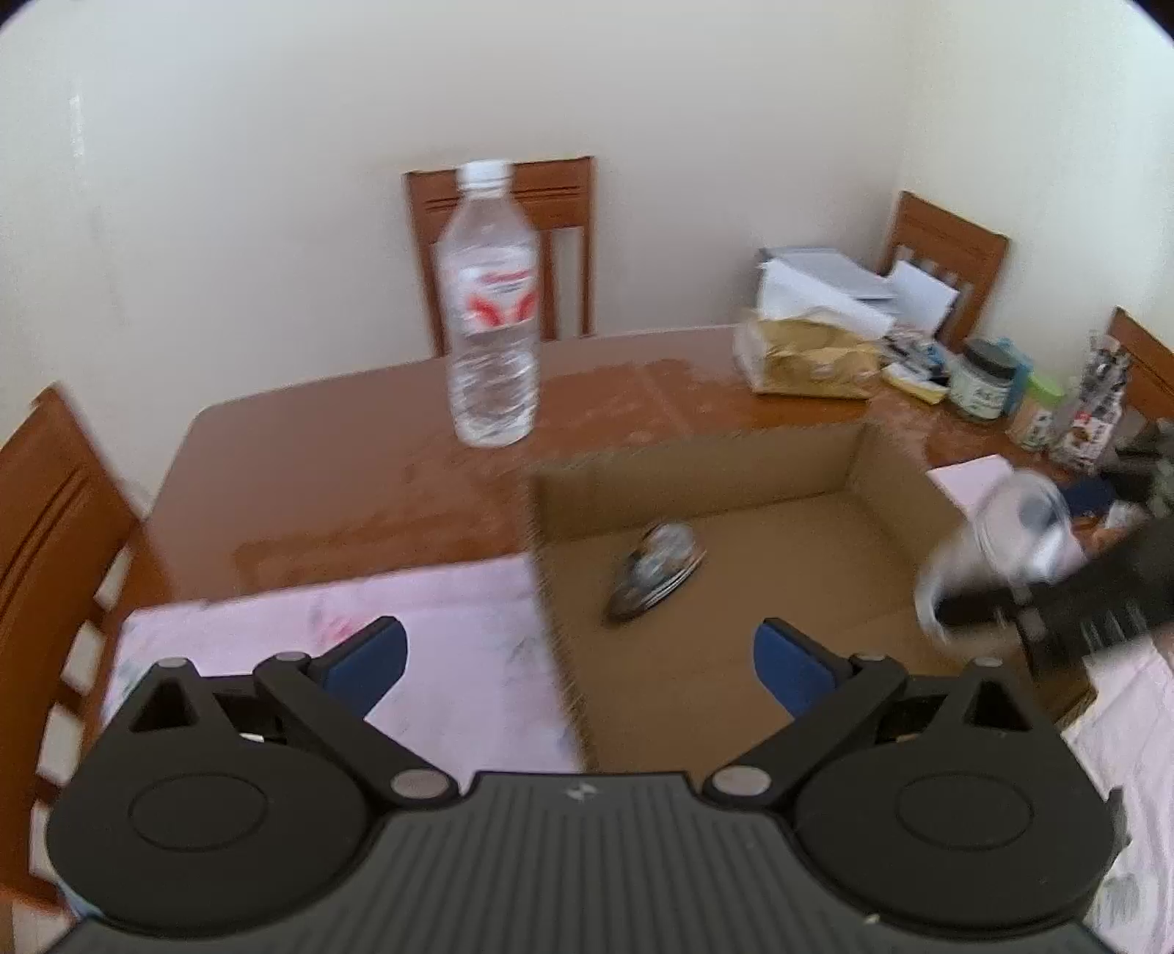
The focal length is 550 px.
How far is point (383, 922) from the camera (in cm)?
3.7
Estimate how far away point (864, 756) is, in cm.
6.0
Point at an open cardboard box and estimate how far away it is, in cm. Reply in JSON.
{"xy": [703, 457], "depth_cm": 32.8}
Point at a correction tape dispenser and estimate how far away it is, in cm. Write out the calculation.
Pixel: (654, 573)
Opposite edges: (629, 555), (671, 594)
Apparent size = √((671 − 629)² + (594 − 555)²) = 57 px
Physical size ≈ 3.4 cm
Distance from the camera = focal length × physical size ÷ apparent size = 550 × 3.4 ÷ 57 = 32.8 cm
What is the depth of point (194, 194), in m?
0.791
